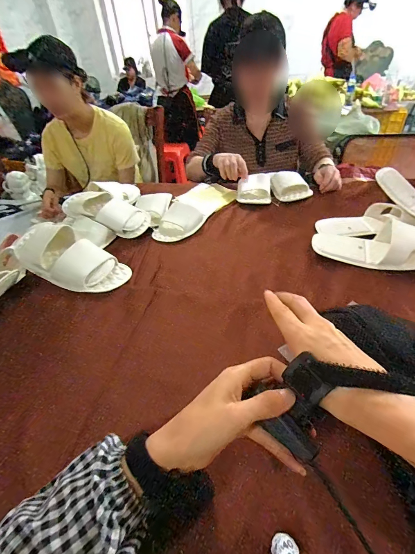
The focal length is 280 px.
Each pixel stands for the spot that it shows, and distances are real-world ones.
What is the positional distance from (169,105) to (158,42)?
0.429 meters

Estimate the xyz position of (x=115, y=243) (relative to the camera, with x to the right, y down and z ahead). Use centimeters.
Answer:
(-24.0, -8.8, 72.8)

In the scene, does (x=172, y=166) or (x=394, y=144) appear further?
(x=172, y=166)

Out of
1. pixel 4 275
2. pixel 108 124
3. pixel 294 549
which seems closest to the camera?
pixel 294 549

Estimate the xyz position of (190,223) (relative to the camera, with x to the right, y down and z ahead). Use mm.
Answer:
(-45, -139, 723)

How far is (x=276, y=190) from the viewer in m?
0.841

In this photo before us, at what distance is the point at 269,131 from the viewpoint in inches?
42.24

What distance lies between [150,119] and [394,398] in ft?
5.492

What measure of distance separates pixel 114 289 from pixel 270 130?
876 mm

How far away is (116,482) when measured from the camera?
22.9 cm

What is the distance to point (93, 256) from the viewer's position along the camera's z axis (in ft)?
2.230

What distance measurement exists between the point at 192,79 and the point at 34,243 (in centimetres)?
237.1

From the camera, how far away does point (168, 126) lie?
8.378 ft

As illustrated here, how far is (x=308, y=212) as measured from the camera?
788 millimetres

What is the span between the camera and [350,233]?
63.9 centimetres

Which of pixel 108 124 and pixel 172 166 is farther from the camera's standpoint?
pixel 172 166

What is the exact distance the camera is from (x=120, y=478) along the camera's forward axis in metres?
0.232

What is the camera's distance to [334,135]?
2.094 m

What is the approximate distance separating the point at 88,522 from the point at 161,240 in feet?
1.891

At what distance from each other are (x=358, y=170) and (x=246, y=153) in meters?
0.526

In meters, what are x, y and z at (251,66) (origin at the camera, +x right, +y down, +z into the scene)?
(0.149, -0.720, 0.957)

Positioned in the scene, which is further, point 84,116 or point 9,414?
point 84,116

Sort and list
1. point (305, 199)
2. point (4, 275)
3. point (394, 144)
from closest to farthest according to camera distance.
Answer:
point (4, 275) → point (305, 199) → point (394, 144)
